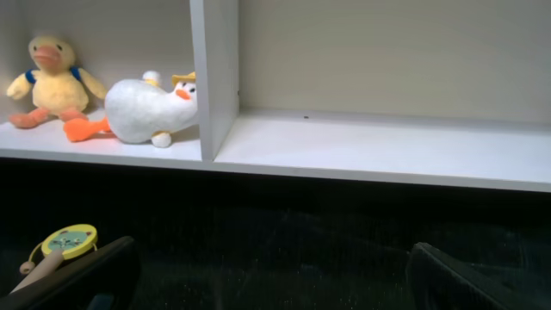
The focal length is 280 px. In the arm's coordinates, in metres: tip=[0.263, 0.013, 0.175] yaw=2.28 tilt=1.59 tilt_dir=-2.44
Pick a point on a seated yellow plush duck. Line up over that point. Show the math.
Seated yellow plush duck: at (60, 97)
Going straight down, the gripper lands: below the image
Error right in the image ≈ -0.294 m
Error up in the image ≈ 0.297 m
Image right, in the arm's axes = (cos(yaw), sin(yaw)) = (cos(2.28), sin(2.28)) = (-0.651, 0.759)
Image up, in the arm's axes = (-sin(yaw), cos(yaw)) = (-0.759, -0.651)
Move = error right × image right + error up × image up = -0.294 × (-0.651, 0.759) + 0.297 × (-0.759, -0.651) = (-0.034, -0.416) m
Target = tip + move = (0.263, 0.013) + (-0.034, -0.416) = (0.229, -0.403) m
Distance to move = √((-0.034)² + (-0.416)²) = 0.417 m
Lined up already (within 0.02 m)? 0.417 ≥ 0.02, so no
